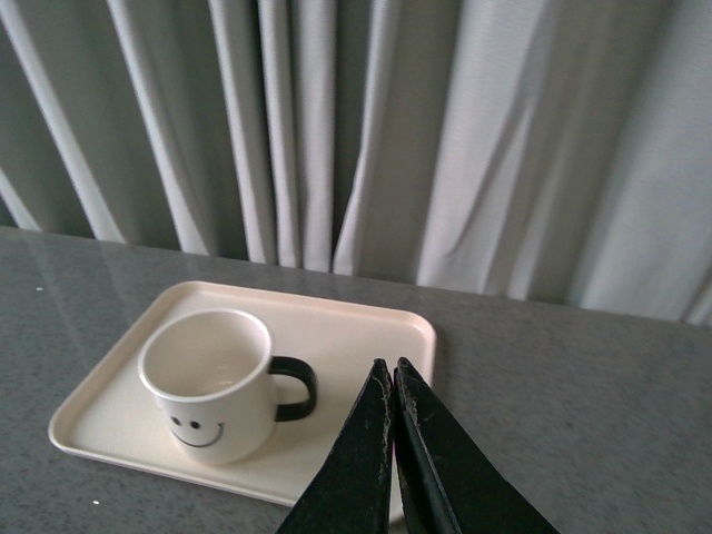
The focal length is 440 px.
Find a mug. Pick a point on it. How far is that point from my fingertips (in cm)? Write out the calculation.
Where the fingertips would meet: pixel (391, 371), depth ≈ 10.0 cm
Mug: pixel (206, 362), depth ≈ 36.7 cm
Forward = object depth - fingertip depth = 36.7 - 10.0 = 26.7 cm
Right of the fingertips ≈ -13.2 cm
Down from the fingertips ≈ 5.2 cm
Distance = √(forward² + right² + down²) = √(26.7² + (-13.2)² + 5.2²) = 30.2 cm
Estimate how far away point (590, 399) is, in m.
0.396
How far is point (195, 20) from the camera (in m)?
0.440
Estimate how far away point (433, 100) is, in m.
0.416
